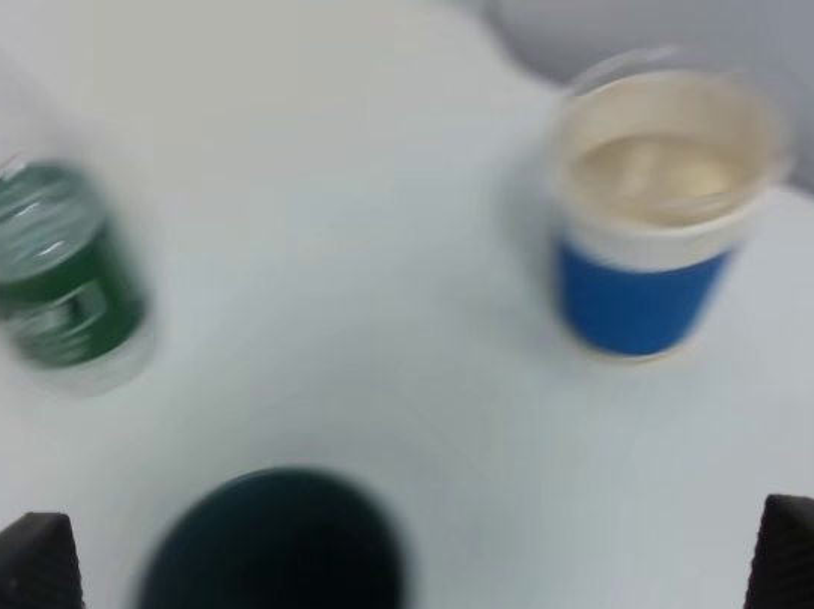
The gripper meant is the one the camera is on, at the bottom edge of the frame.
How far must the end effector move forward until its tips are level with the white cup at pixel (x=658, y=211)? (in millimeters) about 207 mm
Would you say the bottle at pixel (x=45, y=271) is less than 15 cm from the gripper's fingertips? no
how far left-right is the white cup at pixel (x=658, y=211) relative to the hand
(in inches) right by 3.6 in
